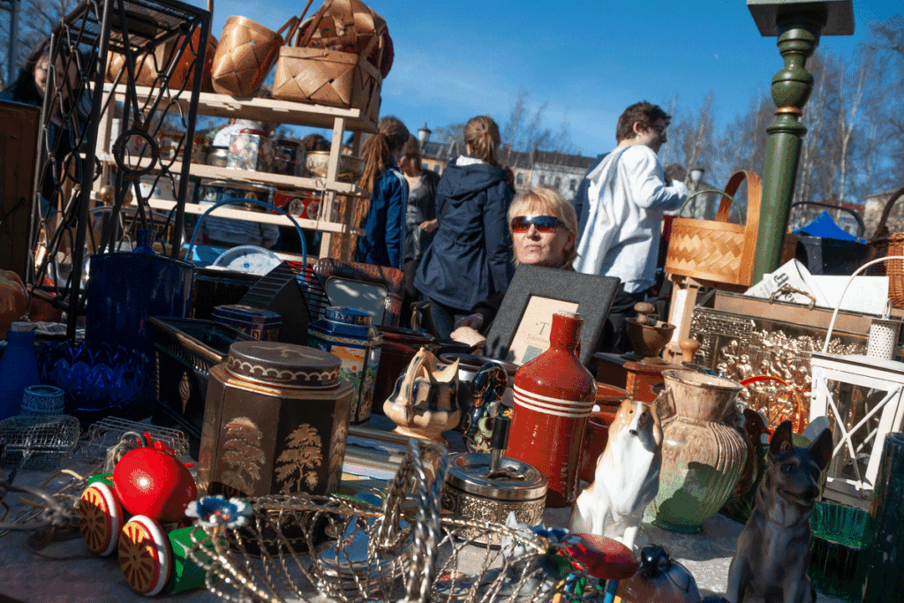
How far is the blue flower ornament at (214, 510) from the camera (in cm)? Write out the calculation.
Edge pixels: (185, 509), (252, 513)
Physical size ≈ 6.0 cm
Apparent size = √((252 - 185)² + (513 - 509)²) = 67 px
Focal length ≈ 610 px
Depth = focal length · physical size / apparent size = 610 · 6.0 / 67 = 54.6 cm
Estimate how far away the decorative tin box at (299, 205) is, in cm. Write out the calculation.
Edge pixels: (273, 202), (319, 208)
Physical size ≈ 22.1 cm
Apparent size = √((319 - 273)² + (208 - 202)²) = 46 px
Depth = focal length · physical size / apparent size = 610 · 22.1 / 46 = 293.1 cm
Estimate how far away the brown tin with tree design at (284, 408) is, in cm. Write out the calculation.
Edge pixels: (203, 419), (349, 419)
Physical size ≈ 17.7 cm
Apparent size = 349 - 203 = 146 px
Depth = focal length · physical size / apparent size = 610 · 17.7 / 146 = 74.0 cm
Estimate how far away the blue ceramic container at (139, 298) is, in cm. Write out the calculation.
Edge pixels: (86, 305), (190, 305)
Physical size ≈ 20.9 cm
Apparent size = 190 - 86 = 104 px
Depth = focal length · physical size / apparent size = 610 · 20.9 / 104 = 122.6 cm
